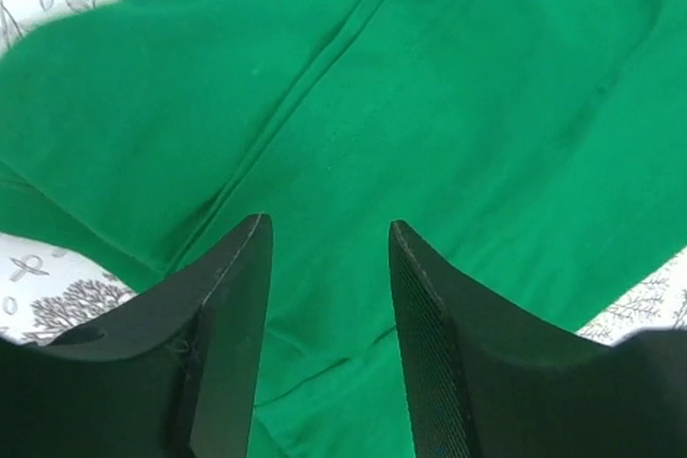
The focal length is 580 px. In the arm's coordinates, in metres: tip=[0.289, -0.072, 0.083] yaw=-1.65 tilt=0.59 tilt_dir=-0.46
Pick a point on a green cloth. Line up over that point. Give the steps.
Green cloth: pixel (515, 34)
Spot straight below the gripper: (293, 169)
Offset right in the picture ≈ 0.075 m
Offset up in the picture ≈ 0.043 m
Picture right, in the arm's axes = (cos(yaw), sin(yaw)) = (cos(-1.65), sin(-1.65)) = (-0.079, -0.997)
Picture up, in the arm's axes = (-sin(yaw), cos(yaw)) = (0.997, -0.079)
Move = offset right * picture right + offset up * picture up = 0.075 * (-0.079, -0.997) + 0.043 * (0.997, -0.079) = (0.037, -0.078) m
Goal = tip + move = (0.289, -0.072) + (0.037, -0.078) = (0.326, -0.150) m
Length of the move = sqrt(0.037^2 + (-0.078)^2) = 0.086 m
Lined up before the move (within 0.02 m)? 0.086 >= 0.02, so no
